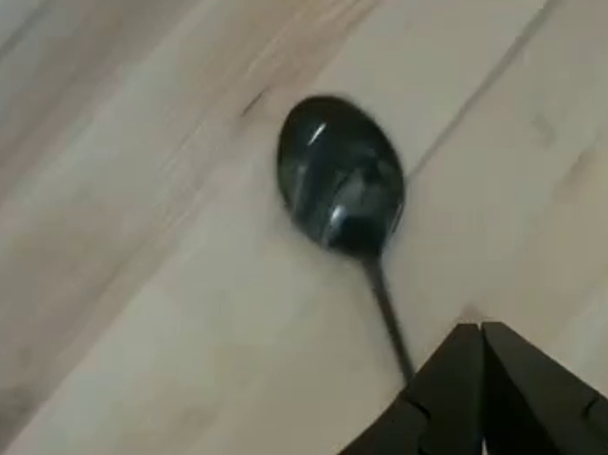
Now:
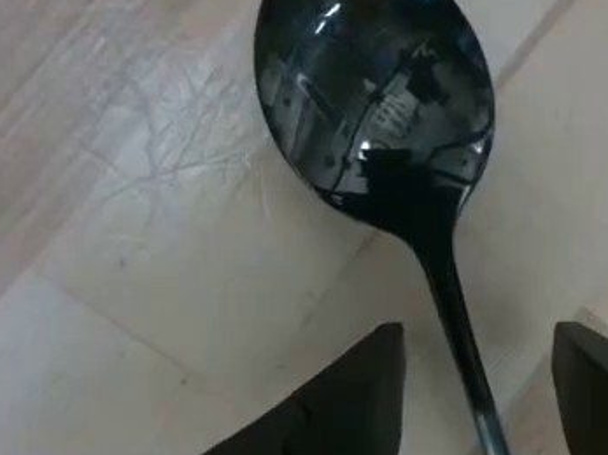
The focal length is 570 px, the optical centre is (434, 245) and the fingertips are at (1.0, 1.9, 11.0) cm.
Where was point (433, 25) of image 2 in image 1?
[376, 139]
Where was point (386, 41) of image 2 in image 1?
[349, 149]
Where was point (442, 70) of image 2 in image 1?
[382, 165]
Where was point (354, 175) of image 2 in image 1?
[330, 227]
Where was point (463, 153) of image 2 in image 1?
[387, 214]
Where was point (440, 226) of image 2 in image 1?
[375, 254]
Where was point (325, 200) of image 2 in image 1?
[311, 240]
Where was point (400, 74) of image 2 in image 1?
[357, 167]
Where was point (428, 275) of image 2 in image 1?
[373, 281]
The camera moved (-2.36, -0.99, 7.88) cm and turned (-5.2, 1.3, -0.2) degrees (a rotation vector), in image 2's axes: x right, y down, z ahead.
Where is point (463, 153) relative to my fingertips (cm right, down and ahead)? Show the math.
In image 1: (387, 214)
Lens distortion: small
With the camera's turn undone = (387, 214) rotated by (5.2, -1.3, 0.2) degrees = (374, 161)
Parallax in x = 374 - 463 = -89 px
Pixels from centre = 374 - 434 = -60 px
Depth = (focal length * move right - pixels from centre * move ahead) / parallax = (570 * (-2.36) - (-60) * 7.88) / (-89) = (-1345.2 - (-472.8)) / (-89) = -872.4 / (-89) = 9.8 cm
Right of the camera = (x - centre x) * depth / focal length = (463 - 434) * 9.8 / 570 = 0.5 cm
Down from the camera = (y - centre y) * depth / focal length = (153 - 245) * 9.8 / 570 = -1.6 cm
Offset = (right, down, depth) - fingertips = (0.5, -1.6, 9.8) - (1.0, 1.9, 11.0) = (-0.5, -3.5, -1.2) cm
If I closed now, would that point be between the fingertips? no
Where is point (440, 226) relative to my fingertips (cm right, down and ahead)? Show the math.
In image 1: (375, 254)
Lens distortion: small
With the camera's turn undone = (375, 254) rotated by (5.2, -1.3, 0.2) degrees = (362, 202)
Parallax in x = 362 - 440 = -78 px
Pixels from centre = 362 - 434 = -72 px
Depth = (focal length * move right - pixels from centre * move ahead) / parallax = (570 * (-2.36) - (-72) * 7.88) / (-78) = (-1345.2 - (-567.36)) / (-78) = -777.84 / (-78) = 10.0 cm
Right of the camera = (x - centre x) * depth / focal length = (440 - 434) * 10.0 / 570 = 0.1 cm
Down from the camera = (y - centre y) * depth / focal length = (226 - 245) * 10.0 / 570 = -0.3 cm
Offset = (right, down, depth) - fingertips = (0.1, -0.3, 10.0) - (1.0, 1.9, 11.0) = (-0.9, -2.2, -1.0) cm
If I closed now, would that point be between the fingertips? no
